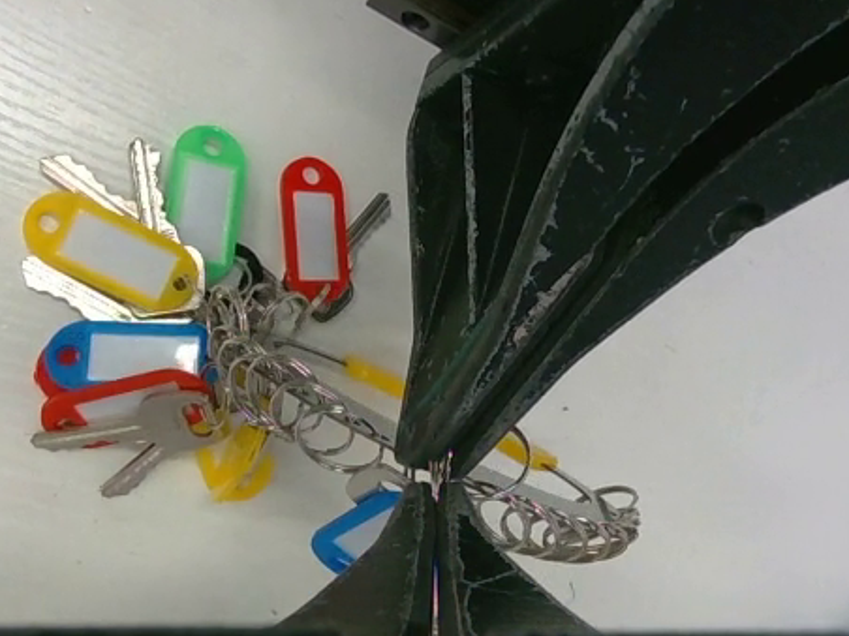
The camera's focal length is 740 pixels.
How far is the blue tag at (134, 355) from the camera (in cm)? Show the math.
Real size ≈ 4.3 cm
Endpoints: (46, 355), (205, 355)
Apparent size = 205 − 46 = 159 px
Depth = focal length × real size / apparent size = 740 × 4.3 / 159 = 20.0 cm
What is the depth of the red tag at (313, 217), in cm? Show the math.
Real size ≈ 4.6 cm
Endpoints: (311, 158), (317, 296)
Apparent size = √((317 − 311)² + (296 − 158)²) = 138 px
Depth = focal length × real size / apparent size = 740 × 4.6 / 138 = 24.7 cm
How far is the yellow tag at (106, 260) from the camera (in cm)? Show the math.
Real size ≈ 2.2 cm
Endpoints: (94, 286), (126, 218)
Apparent size = √((126 − 94)² + (286 − 218)²) = 75 px
Depth = focal length × real size / apparent size = 740 × 2.2 / 75 = 21.7 cm
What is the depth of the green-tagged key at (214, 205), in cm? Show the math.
Real size ≈ 2.2 cm
Endpoints: (166, 200), (241, 208)
Apparent size = √((241 − 166)² + (208 − 200)²) = 75 px
Depth = focal length × real size / apparent size = 740 × 2.2 / 75 = 21.7 cm
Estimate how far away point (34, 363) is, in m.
0.209
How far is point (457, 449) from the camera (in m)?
0.152
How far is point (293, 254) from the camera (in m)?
0.244
